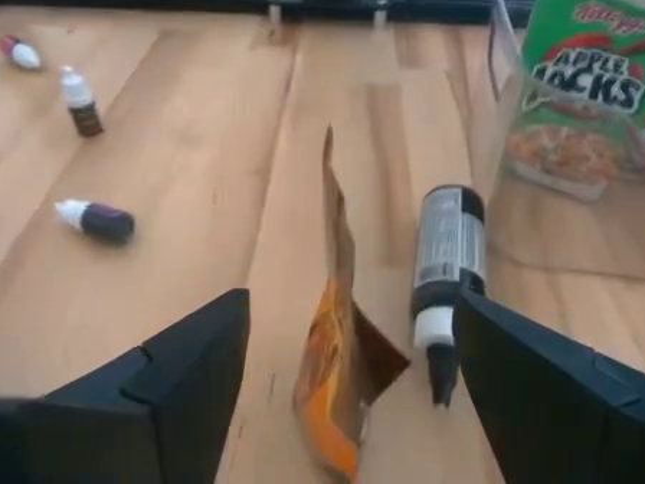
tcp to the dark tube along the approach axis, how far
Report lengths in centimetres. Reply in plain English.
It's 8.9 cm.
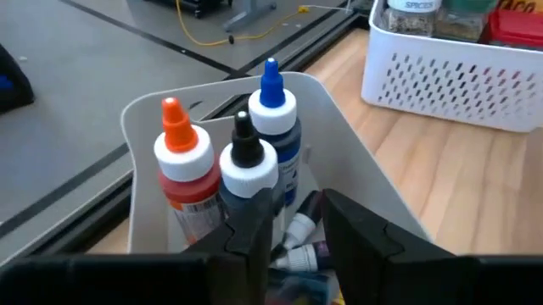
tcp to the small white-capped bottle at (301, 258) along the approach axis, how far
Report lengths in centimetres. Reply in plain English.
It's 4.0 cm.
